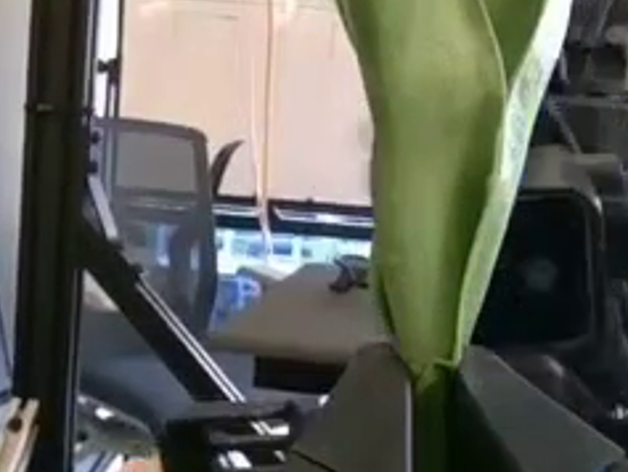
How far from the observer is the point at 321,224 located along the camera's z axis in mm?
3305

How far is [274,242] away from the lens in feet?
10.922

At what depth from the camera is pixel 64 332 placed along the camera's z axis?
1.883 feet

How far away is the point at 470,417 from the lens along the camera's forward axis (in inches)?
3.32

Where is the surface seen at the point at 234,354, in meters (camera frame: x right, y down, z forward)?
(-0.088, 0.134, 0.990)

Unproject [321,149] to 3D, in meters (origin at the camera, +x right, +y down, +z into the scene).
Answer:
(0.037, -0.326, 3.268)

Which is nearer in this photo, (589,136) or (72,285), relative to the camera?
(589,136)

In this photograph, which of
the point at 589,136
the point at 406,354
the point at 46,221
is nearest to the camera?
the point at 406,354

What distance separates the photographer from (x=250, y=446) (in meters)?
0.203

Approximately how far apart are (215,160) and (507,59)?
10.715 feet

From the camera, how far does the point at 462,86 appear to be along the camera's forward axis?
0.109m

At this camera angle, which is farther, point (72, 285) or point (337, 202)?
point (337, 202)

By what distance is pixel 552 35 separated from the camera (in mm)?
121

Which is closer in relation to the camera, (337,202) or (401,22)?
(401,22)

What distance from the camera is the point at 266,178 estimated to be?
10.888 ft

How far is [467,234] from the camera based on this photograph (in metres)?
0.107

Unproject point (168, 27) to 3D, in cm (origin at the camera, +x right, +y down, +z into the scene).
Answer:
(-54.8, -79.3, 332.6)

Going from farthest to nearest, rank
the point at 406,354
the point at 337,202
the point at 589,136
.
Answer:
the point at 337,202 > the point at 589,136 > the point at 406,354

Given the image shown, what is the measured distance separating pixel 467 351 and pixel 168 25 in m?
3.374

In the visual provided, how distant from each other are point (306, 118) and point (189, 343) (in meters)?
2.736

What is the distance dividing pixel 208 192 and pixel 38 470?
7.200 ft

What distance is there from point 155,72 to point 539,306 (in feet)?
10.757

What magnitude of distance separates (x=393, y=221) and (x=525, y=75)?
0.027 meters
